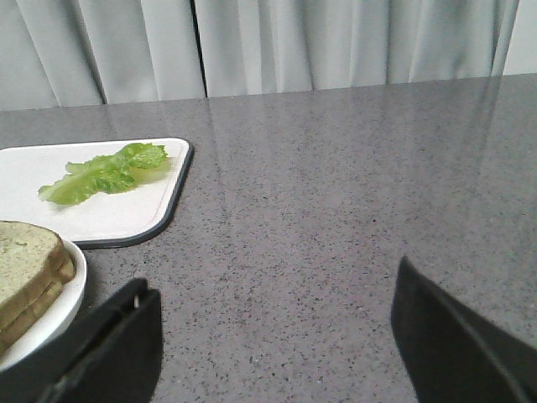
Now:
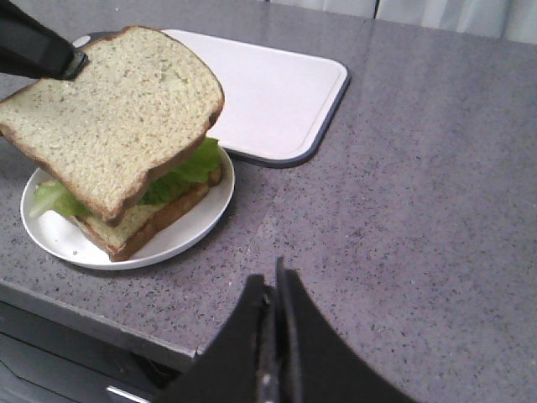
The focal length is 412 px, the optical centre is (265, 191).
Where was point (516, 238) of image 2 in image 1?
[357, 237]
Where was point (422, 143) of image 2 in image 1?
[266, 185]
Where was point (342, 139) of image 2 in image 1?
[195, 201]
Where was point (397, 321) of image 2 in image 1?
[272, 345]
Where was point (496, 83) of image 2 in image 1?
[316, 123]
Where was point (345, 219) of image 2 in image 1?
[209, 270]
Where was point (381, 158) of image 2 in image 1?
[233, 207]
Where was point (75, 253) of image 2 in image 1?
out of view
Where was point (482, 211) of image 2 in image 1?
[326, 225]
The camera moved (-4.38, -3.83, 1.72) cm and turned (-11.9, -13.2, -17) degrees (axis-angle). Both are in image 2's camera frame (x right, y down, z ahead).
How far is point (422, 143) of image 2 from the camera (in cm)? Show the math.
In image 1: (266, 185)
Lens distortion: small
With the camera's turn undone = (266, 185) rotated by (11.9, 13.2, 17) degrees = (378, 113)
Disparity in x = 378 - 422 = -44 px
Pixels from centre = 378 - 265 = 113 px
Depth = (focal length × move right - pixels from centre × move ahead) / disparity = (412 × (-4.38) - 113 × 1.72) / (-44) = (-1804.56 - 194.36) / (-44) = -1998.92 / (-44) = 45.4 cm
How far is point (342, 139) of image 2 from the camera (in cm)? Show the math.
In image 1: (195, 201)
Lens distortion: small
With the camera's turn undone = (195, 201) rotated by (11.9, 13.2, 17) degrees = (302, 109)
Disparity in x = 302 - 342 = -40 px
Pixels from centre = 302 - 265 = 37 px
Depth = (focal length × move right - pixels from centre × move ahead) / disparity = (412 × (-4.38) - 37 × 1.72) / (-40) = (-1804.56 - 63.64) / (-40) = -1868.2 / (-40) = 46.7 cm
